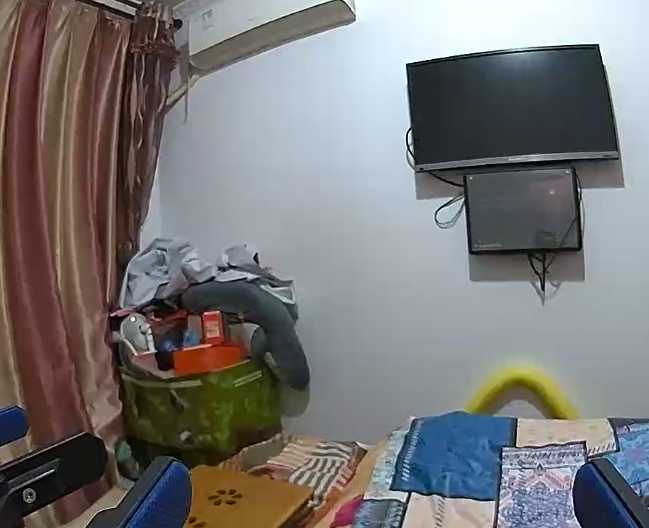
In camera coordinates, the spot at [244, 346] has a depth of 1.80 m.
The distance between the camera and the spot at [457, 238] comes out to 1.64 m.
The distance from the camera to the spot at [567, 504] is 0.64 m.
Between the spot at [603, 352] and the spot at [330, 458], the one that lies farther from the camera is the spot at [603, 352].
